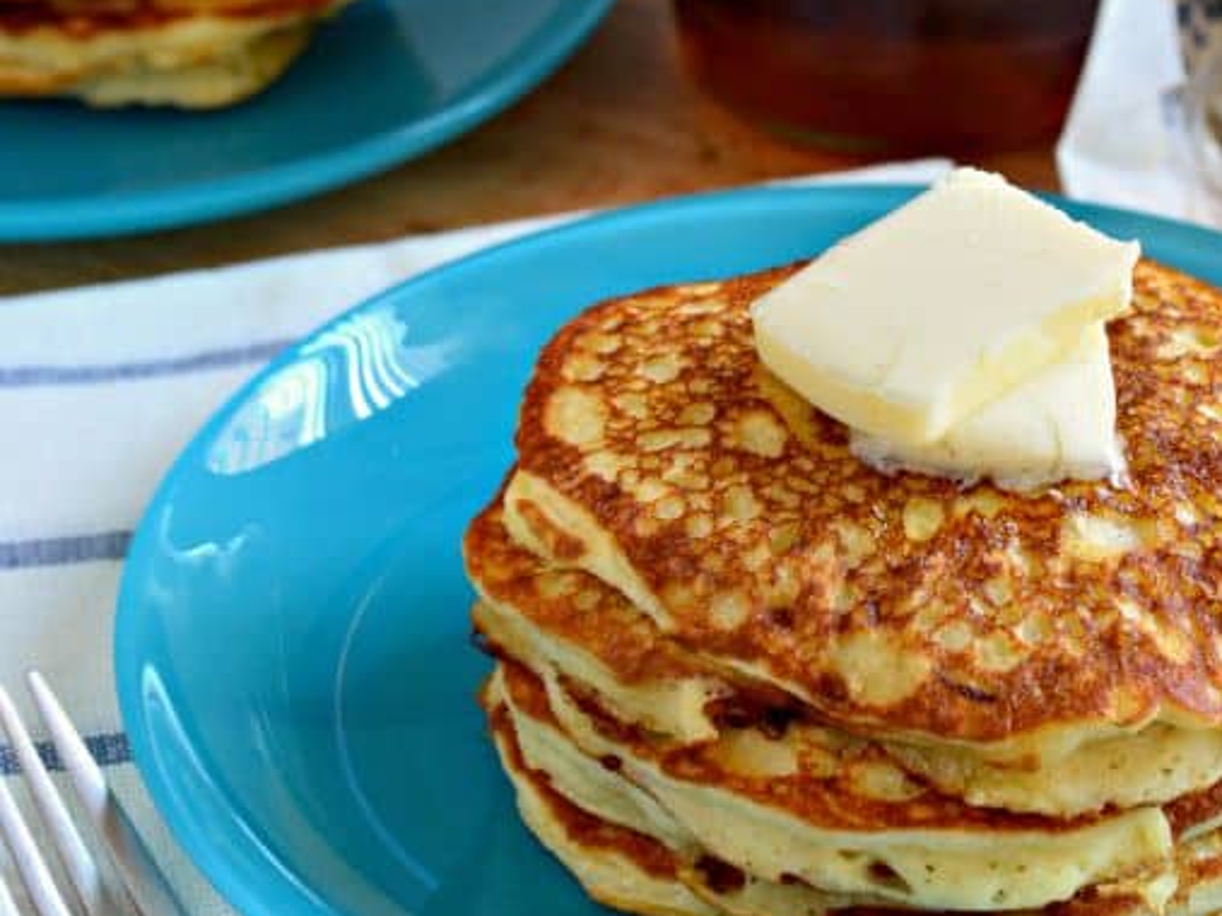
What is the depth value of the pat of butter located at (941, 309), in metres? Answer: The pat of butter located at (941, 309) sits about 0.485 metres away.
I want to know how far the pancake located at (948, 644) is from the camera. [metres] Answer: Looks like 0.458 metres.
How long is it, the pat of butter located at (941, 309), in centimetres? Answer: It's about 4.5 centimetres long.
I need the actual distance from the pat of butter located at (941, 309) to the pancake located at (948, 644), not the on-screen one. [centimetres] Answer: Straight line: 4.6 centimetres.
